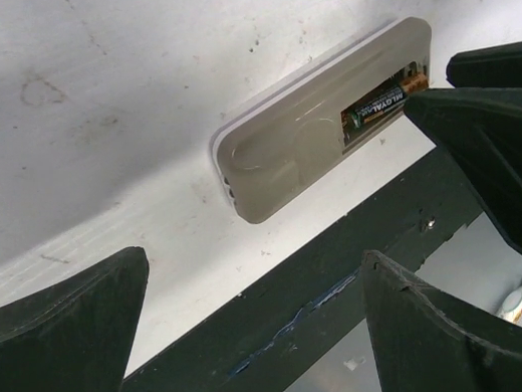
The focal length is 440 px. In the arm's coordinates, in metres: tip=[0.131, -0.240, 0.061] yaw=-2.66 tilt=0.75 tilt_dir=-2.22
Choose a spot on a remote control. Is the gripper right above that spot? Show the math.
Remote control: pixel (296, 147)
Where the gripper would land: (173, 191)
Gap right in the image ≈ 0.049 m
Gap up in the image ≈ 0.014 m
Image right, in the arm's axes = (cos(yaw), sin(yaw)) = (cos(-2.66), sin(-2.66)) = (-0.886, -0.463)
Image up, in the arm's axes = (-sin(yaw), cos(yaw)) = (0.463, -0.886)
Move = gap right · image right + gap up · image up = 0.049 · (-0.886, -0.463) + 0.014 · (0.463, -0.886) = (-0.037, -0.035) m
New position = tip + move = (0.131, -0.240) + (-0.037, -0.035) = (0.094, -0.275) m
Distance to move = √((-0.037)² + (-0.035)²) = 0.051 m
Lined up (within 0.02 m)? 0.051 ≥ 0.02, so no
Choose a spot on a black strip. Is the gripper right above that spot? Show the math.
Black strip: pixel (326, 292)
Where the gripper would land: (173, 191)
Gap right in the image ≈ 0.106 m
Gap up in the image ≈ -0.126 m
Image right, in the arm's axes = (cos(yaw), sin(yaw)) = (cos(-2.66), sin(-2.66)) = (-0.886, -0.463)
Image up, in the arm's axes = (-sin(yaw), cos(yaw)) = (0.463, -0.886)
Move = gap right · image right + gap up · image up = 0.106 · (-0.886, -0.463) + (-0.126) · (0.463, -0.886) = (-0.152, 0.063) m
New position = tip + move = (0.131, -0.240) + (-0.152, 0.063) = (-0.021, -0.177) m
Distance to move = √((-0.152)² + 0.063²) = 0.165 m
Lined up (within 0.02 m)? 0.165 ≥ 0.02, so no
